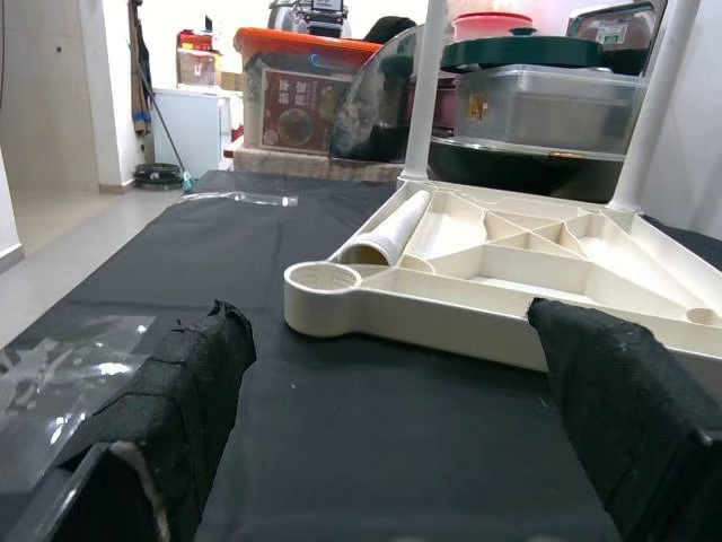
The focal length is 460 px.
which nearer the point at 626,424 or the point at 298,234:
The point at 626,424
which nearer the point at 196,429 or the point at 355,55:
The point at 196,429
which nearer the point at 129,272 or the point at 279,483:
The point at 279,483
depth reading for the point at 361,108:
1.170 m
